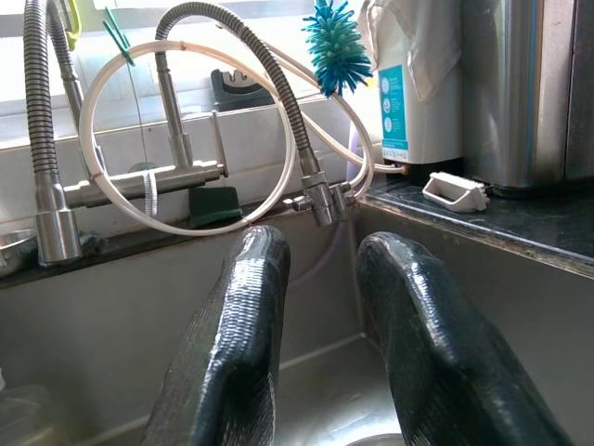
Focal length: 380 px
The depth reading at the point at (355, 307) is 56.4 cm.
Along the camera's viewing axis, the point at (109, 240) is 44.5 cm out.
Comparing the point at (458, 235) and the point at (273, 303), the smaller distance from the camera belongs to the point at (273, 303).
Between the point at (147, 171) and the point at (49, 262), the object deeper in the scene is the point at (147, 171).
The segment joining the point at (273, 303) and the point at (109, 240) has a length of 44.2 cm.
